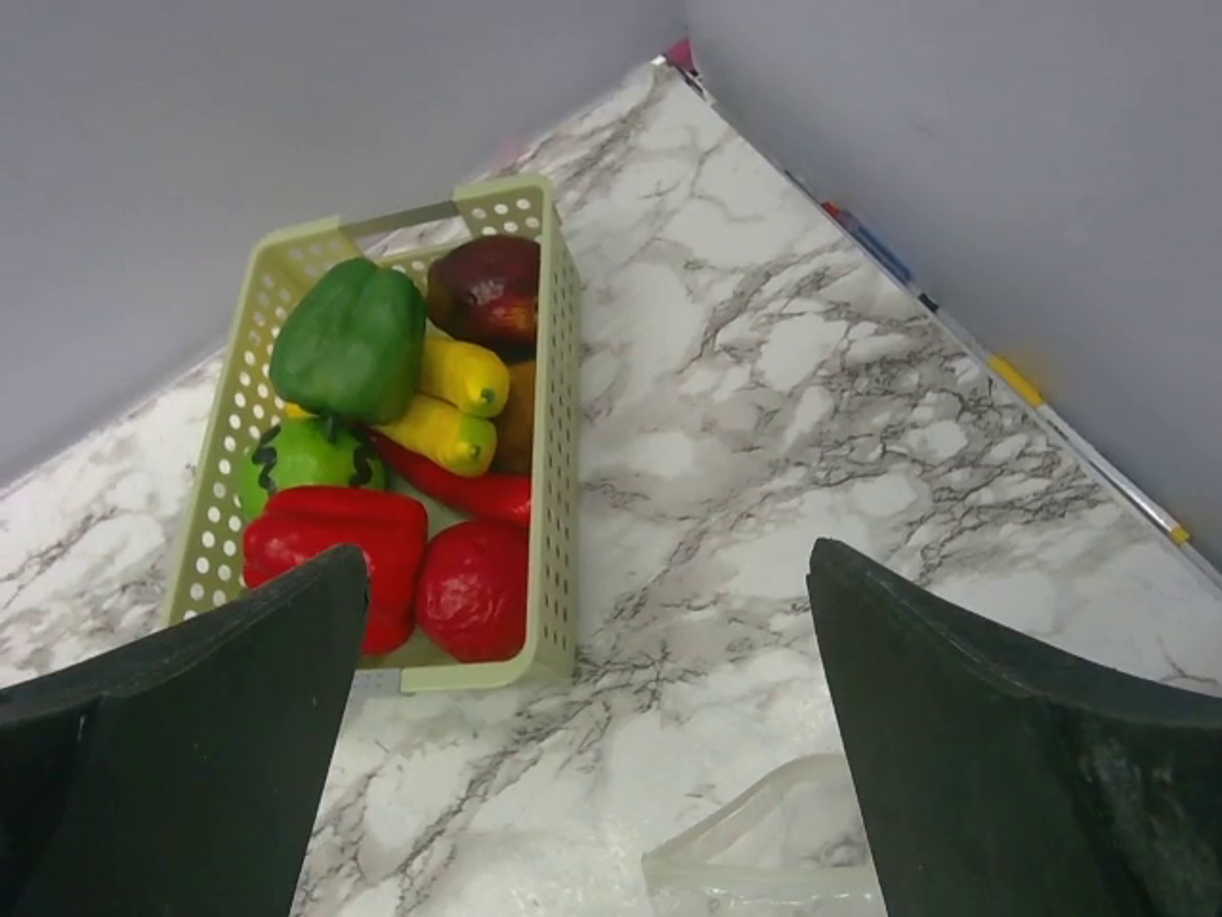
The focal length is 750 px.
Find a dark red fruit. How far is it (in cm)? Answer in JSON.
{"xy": [487, 289], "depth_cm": 43.6}
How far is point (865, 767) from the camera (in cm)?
11.8
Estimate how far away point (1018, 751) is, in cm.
7.3
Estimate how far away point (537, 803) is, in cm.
38.1
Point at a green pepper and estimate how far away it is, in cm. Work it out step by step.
Pixel: (350, 335)
Edge pixels: (325, 416), (385, 267)
Size in the image = √((385 − 325)² + (416 − 267)²) = 161 px
Actual size ≈ 8.6 cm
Depth = focal length × actual size ÷ size in the image = 750 × 8.6 ÷ 161 = 40.1 cm
